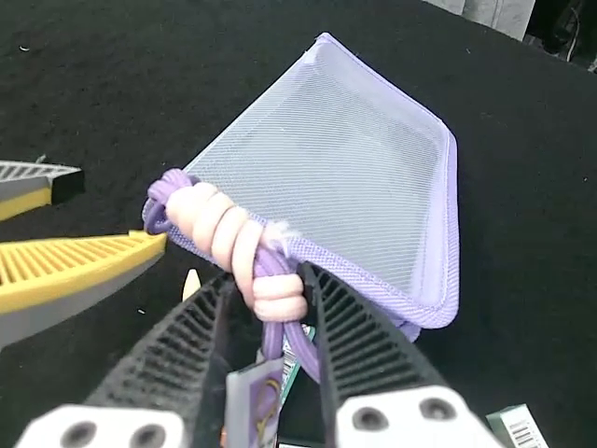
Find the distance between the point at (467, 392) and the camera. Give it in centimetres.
23.1 cm
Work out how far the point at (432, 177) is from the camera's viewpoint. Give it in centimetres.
29.5 cm
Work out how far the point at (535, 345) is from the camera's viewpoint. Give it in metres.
0.245 m
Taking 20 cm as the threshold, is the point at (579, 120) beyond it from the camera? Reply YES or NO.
YES
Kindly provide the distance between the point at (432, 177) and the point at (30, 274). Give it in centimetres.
24.7 cm
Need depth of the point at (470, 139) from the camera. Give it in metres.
0.321 m
